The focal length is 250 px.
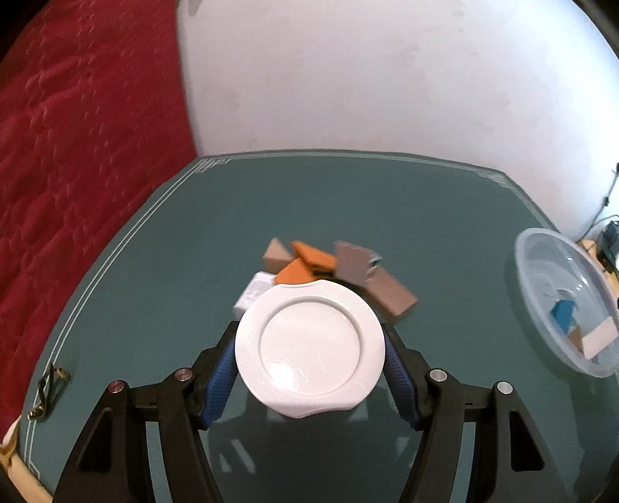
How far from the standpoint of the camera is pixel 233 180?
414 millimetres

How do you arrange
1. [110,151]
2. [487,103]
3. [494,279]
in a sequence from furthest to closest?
[487,103]
[110,151]
[494,279]

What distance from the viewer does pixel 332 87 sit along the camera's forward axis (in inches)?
17.53

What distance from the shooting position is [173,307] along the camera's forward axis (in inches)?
8.29

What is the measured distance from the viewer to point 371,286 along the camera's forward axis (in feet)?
0.674

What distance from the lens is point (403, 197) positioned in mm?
345

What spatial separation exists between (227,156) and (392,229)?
41.3 centimetres

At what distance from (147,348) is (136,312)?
0.052 metres

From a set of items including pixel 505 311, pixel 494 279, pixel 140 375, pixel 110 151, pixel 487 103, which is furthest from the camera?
pixel 487 103

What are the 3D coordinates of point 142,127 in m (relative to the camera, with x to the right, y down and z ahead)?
(-0.315, -0.239, 0.343)

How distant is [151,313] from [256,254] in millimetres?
131

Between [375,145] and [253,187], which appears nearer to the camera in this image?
[253,187]

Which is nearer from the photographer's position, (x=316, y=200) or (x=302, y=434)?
(x=302, y=434)

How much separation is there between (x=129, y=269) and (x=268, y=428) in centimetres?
25.8

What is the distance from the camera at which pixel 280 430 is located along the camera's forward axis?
5.14 inches

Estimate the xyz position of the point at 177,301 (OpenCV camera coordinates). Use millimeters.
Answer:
(-132, 49, 216)

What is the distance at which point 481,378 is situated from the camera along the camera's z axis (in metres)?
0.141

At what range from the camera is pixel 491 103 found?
0.369m

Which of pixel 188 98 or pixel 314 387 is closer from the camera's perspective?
pixel 314 387

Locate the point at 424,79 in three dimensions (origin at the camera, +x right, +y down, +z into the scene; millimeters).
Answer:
(244, -370, 388)

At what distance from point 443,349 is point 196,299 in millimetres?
227

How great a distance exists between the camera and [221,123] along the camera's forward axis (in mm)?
533

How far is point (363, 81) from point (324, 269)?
1.465 ft
